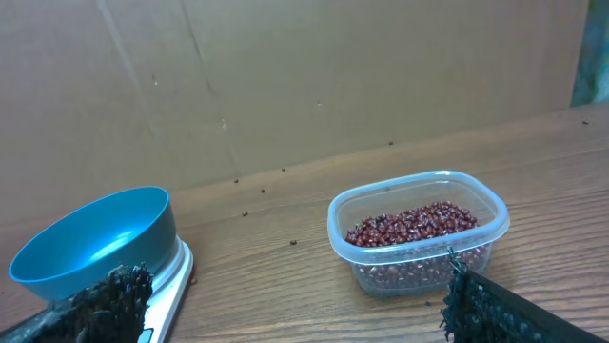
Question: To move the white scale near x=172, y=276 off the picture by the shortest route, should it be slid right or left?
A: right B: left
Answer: B

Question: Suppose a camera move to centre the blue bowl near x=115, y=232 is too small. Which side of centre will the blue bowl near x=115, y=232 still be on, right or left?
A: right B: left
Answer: B

